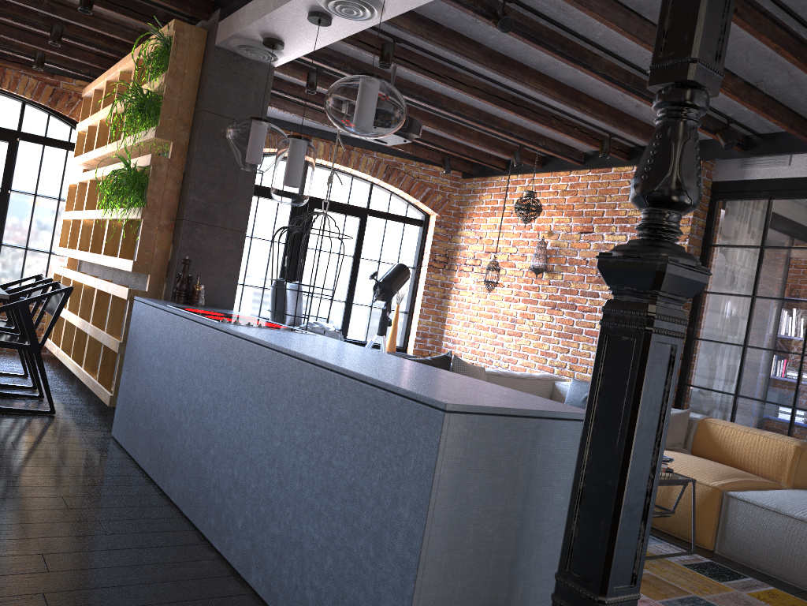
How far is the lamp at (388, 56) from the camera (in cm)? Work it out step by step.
Endpoints: (389, 42), (384, 69)
True size ≈ 17.7 cm
Size in the image = √((389 − 384)² + (69 − 42)²) = 27 px
Focal length ≈ 700 px
Distance from the camera = focal length × true size / size in the image = 700 × 17.7 / 27 = 458.9 cm
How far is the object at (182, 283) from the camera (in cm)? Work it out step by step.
Endpoints: (185, 256), (181, 304)
True size ≈ 27.9 cm
Size in the image = √((185 − 181)² + (304 − 256)²) = 48 px
Distance from the camera = focal length × true size / size in the image = 700 × 27.9 / 48 = 406.9 cm
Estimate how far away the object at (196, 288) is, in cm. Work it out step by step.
Endpoints: (200, 275), (192, 305)
True size ≈ 18.1 cm
Size in the image = √((200 − 192)² + (305 − 275)²) = 31 px
Distance from the camera = focal length × true size / size in the image = 700 × 18.1 / 31 = 408.7 cm
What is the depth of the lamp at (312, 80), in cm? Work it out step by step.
Endpoints: (314, 68), (310, 95)
True size ≈ 20.7 cm
Size in the image = √((314 − 310)² + (95 − 68)²) = 27 px
Distance from the camera = focal length × true size / size in the image = 700 × 20.7 / 27 = 536.7 cm
